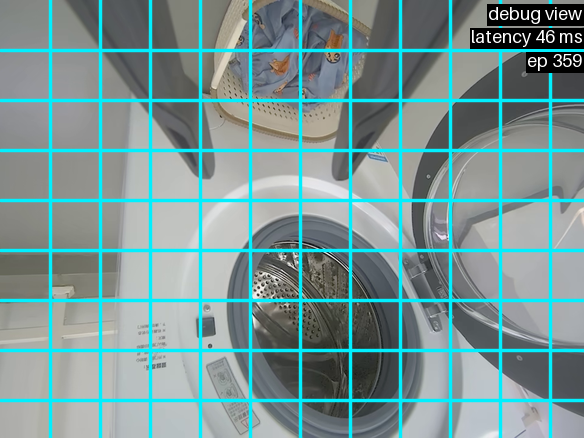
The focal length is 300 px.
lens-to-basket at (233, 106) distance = 51.4 centimetres
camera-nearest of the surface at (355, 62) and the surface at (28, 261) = the surface at (355, 62)
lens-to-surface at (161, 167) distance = 43.4 centimetres
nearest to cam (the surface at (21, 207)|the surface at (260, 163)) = the surface at (260, 163)
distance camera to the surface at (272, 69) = 47.9 centimetres
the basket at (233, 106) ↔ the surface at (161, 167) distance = 17.2 centimetres
